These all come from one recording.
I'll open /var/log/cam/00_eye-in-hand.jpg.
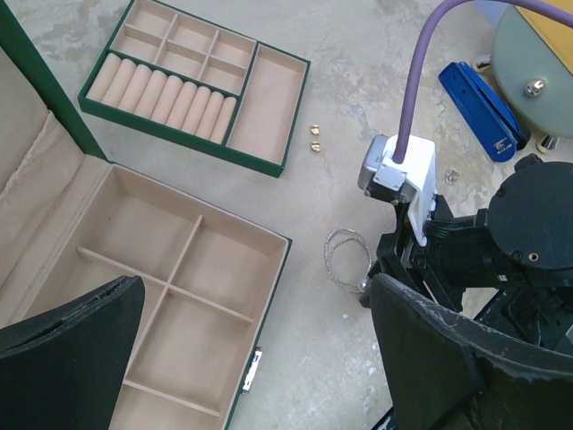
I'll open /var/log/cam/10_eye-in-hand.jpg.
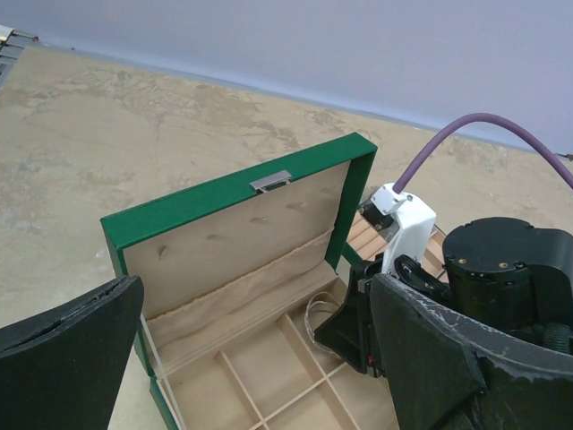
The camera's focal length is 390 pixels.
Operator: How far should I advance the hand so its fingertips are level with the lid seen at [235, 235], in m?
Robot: 0.122m
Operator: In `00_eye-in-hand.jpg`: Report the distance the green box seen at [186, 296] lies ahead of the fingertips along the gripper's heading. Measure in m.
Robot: 0.094m
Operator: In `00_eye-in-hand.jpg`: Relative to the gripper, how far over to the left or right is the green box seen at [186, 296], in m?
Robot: 0.069m left
